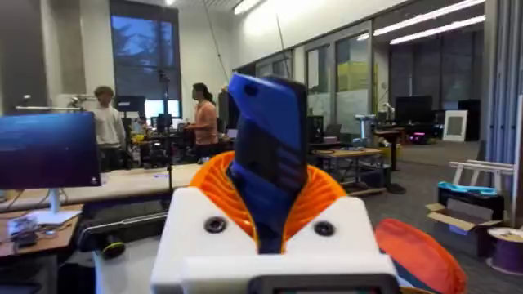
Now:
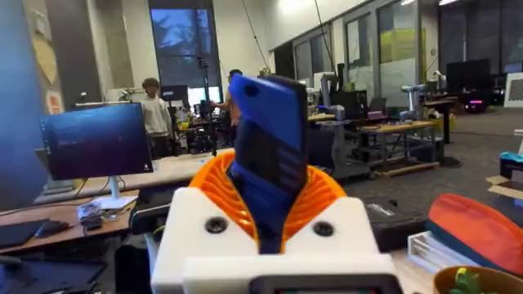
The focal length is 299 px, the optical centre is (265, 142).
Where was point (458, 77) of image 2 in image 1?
[404, 110]
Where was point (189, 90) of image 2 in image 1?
[147, 102]
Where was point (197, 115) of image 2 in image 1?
[153, 128]
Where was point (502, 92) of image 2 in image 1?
[441, 127]
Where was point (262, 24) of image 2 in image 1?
[227, 43]
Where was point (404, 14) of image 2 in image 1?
[360, 48]
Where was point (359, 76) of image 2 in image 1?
[317, 102]
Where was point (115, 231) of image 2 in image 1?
[52, 249]
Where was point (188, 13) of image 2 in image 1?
[151, 24]
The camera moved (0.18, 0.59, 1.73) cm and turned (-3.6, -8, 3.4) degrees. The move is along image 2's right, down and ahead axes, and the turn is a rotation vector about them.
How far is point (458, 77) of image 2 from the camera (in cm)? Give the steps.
Same point in image 1: (404, 110)
Lens distortion: small
With the camera's turn undone = (404, 110) rotated by (3.6, 8, -3.4) degrees = (457, 77)
Disparity in x = 457 − 458 = -1 px, too small to triangulate
Estimated depth ≈ 609.8 cm
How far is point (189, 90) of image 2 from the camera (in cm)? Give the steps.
Same point in image 1: (147, 102)
Lens distortion: small
With the camera's turn undone = (147, 102) rotated by (3.6, 8, -3.4) degrees = (190, 91)
Disparity in x = 190 − 189 = 1 px, too small to triangulate
Estimated depth ≈ 653.2 cm
